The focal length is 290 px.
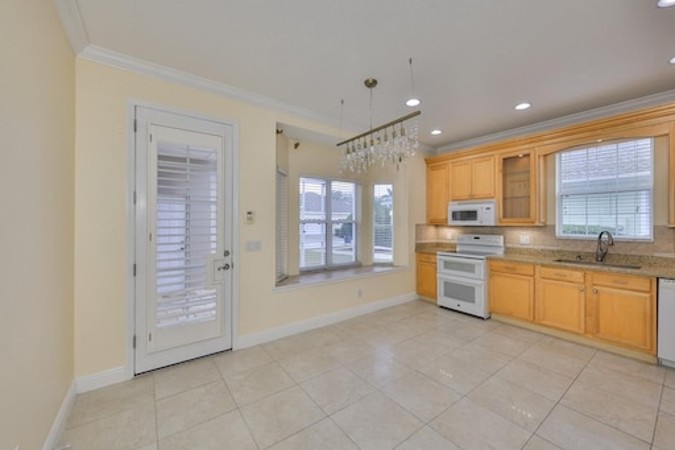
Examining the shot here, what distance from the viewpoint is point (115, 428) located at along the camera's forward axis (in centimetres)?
206

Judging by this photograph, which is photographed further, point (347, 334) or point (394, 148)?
point (347, 334)

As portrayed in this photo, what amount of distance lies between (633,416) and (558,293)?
59.7 inches

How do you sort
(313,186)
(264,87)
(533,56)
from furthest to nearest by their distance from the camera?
(313,186), (264,87), (533,56)

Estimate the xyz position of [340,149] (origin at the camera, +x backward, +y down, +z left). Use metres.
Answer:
(-4.50, -1.19, -0.08)

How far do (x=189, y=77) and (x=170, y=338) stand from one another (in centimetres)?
247

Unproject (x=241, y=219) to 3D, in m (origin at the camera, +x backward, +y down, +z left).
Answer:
(-3.17, -0.06, 1.01)

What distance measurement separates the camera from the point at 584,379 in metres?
2.43

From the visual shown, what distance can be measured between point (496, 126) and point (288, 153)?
9.92ft

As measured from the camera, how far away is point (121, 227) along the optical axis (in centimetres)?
259

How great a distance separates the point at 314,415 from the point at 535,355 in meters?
2.33

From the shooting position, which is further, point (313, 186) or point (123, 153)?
point (313, 186)

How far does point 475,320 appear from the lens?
395 cm

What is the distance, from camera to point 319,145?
448cm

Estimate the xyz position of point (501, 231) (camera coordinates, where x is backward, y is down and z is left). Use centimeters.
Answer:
(-431, 10, -256)

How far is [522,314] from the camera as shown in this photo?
3580mm

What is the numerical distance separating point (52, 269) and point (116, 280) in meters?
0.68

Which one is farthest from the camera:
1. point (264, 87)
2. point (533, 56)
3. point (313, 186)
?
point (313, 186)

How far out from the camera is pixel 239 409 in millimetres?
2205

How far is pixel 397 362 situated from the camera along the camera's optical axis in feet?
9.26

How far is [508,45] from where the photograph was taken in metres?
2.13

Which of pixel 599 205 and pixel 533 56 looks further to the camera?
pixel 599 205

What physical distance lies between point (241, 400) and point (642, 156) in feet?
15.3
